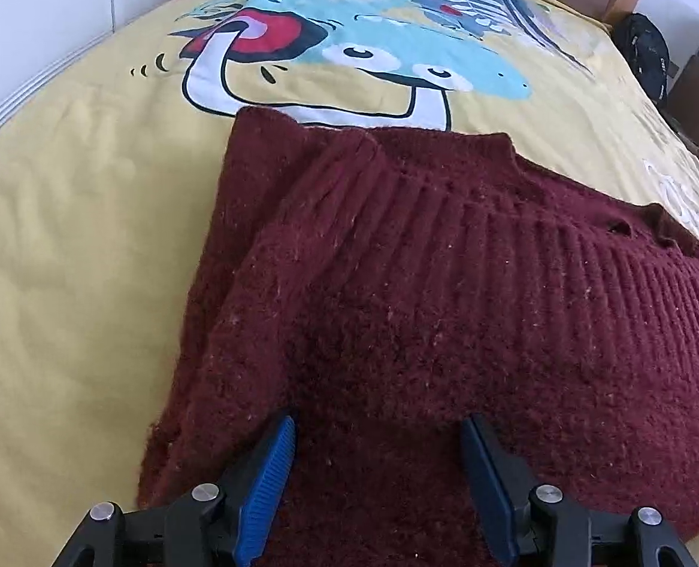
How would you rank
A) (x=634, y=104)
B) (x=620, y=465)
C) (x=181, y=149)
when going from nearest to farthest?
1. (x=620, y=465)
2. (x=181, y=149)
3. (x=634, y=104)

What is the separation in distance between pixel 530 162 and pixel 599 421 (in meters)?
0.194

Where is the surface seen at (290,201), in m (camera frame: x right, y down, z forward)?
(-0.025, -0.035, 0.151)

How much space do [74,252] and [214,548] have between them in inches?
7.20

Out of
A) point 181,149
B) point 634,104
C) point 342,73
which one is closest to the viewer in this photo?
point 181,149

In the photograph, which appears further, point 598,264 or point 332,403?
point 598,264

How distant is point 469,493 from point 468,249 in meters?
0.100

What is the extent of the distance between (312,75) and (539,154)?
0.217 meters

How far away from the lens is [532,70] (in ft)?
1.555

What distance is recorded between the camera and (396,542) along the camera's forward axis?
0.292 feet

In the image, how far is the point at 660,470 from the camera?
0.098m

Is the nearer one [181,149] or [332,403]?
[332,403]

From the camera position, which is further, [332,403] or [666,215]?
[666,215]

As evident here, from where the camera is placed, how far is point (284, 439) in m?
0.097

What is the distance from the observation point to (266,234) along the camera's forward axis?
0.138 m

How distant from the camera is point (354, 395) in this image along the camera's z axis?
11.3cm

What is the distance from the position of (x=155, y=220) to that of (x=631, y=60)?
5.640ft

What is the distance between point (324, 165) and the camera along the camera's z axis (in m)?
0.166

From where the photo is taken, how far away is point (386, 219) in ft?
0.524

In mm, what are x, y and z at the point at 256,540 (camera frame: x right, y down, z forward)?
(-22, 57, 65)

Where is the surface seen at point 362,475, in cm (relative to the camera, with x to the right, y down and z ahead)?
(0.3, 5.8, 10.1)

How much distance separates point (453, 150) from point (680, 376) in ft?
0.623

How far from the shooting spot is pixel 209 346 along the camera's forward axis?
0.113 m
